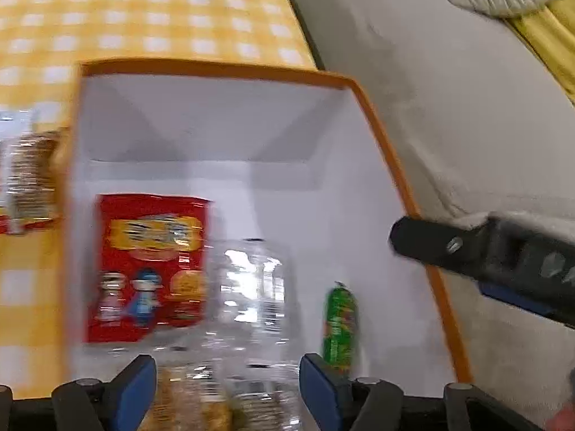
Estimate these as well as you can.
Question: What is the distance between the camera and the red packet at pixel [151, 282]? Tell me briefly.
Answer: The distance between the lens and the red packet at pixel [151, 282] is 291 millimeters.

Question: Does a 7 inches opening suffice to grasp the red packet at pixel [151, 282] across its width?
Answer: Yes.

